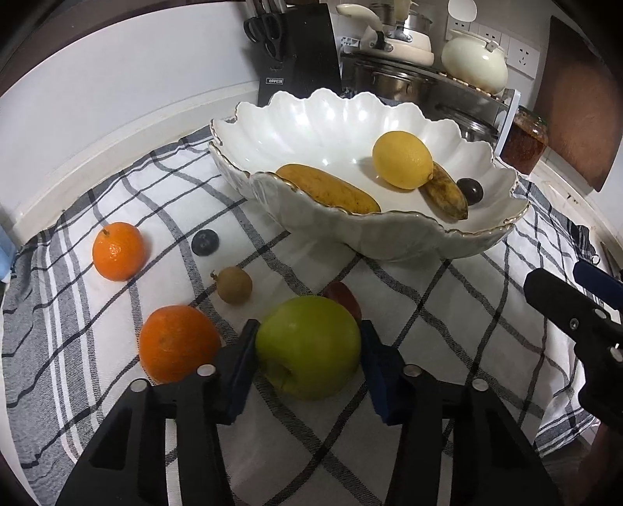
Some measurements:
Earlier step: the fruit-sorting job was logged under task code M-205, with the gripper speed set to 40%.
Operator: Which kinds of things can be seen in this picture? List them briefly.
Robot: Fruit, scalloped bowl, checked cloth, gripper, pots, knife block, jar, wooden board
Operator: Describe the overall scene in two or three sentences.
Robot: A black gripper reaches over a kitchen counter covered with a white and grey checked cloth. Several fruits lie on the cloth, and a white scalloped dish holds more fruit. Pots, a knife block and a wooden board stand in the background.
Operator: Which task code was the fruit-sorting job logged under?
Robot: The job was logged under task code M-205.
Operator: By how much does the camera's distance to the lemon at (403, 160) exceed its distance to the point at (331, 189)? Roughly is fine. Answer in a sentence.
Robot: The lemon at (403, 160) sits deeper in the scene than the point at (331, 189), by 4 centimetres.
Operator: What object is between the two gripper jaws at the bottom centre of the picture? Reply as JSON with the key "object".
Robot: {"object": "green apple"}
